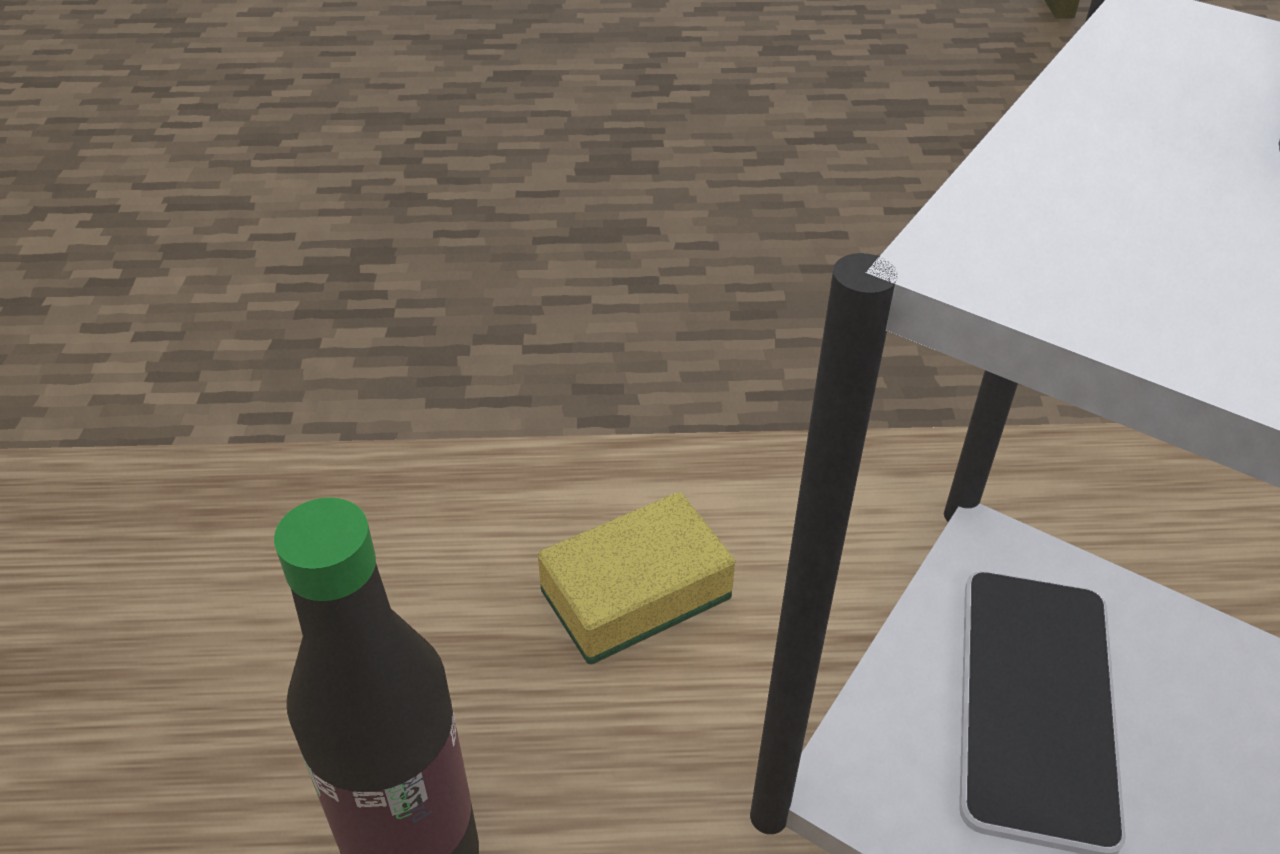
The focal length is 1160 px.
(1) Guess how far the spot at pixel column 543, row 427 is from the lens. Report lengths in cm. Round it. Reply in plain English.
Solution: The distance from the camera to the spot at pixel column 543, row 427 is 205 centimetres.
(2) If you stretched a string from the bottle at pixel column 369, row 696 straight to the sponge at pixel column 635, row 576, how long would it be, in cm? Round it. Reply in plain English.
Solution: The segment joining the bottle at pixel column 369, row 696 and the sponge at pixel column 635, row 576 has a length of 22 centimetres.
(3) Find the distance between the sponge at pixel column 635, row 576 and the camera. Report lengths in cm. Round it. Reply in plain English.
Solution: The distance from the camera to the sponge at pixel column 635, row 576 comes out to 61 centimetres.
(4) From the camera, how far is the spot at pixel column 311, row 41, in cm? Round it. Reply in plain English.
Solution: The distance between the lens and the spot at pixel column 311, row 41 is 307 centimetres.
